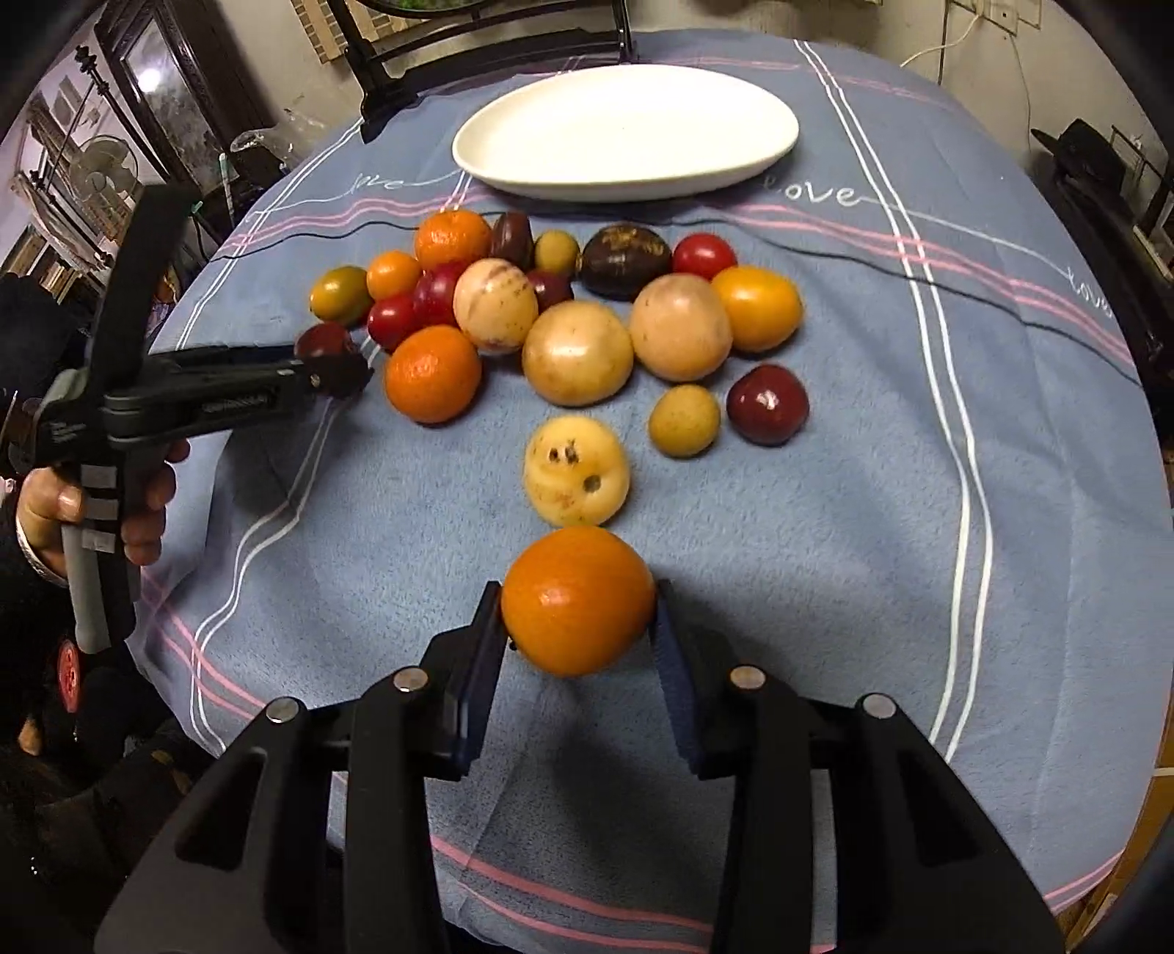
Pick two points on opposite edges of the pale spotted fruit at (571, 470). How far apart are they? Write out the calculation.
True size ≈ 3.6 cm
Edges: (522, 470), (631, 470)
Size in the image = 631 - 522 = 109 px
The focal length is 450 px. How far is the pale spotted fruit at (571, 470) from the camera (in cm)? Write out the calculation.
Distance from the camera = focal length × true size / size in the image = 450 × 3.6 / 109 = 14.9 cm
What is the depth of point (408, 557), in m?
0.17
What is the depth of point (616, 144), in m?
0.27
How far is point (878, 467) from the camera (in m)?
0.15
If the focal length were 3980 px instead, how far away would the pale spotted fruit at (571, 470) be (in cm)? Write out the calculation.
Distance from the camera = focal length × true size / size in the image = 3980 × 3.6 / 109 = 131.4 cm
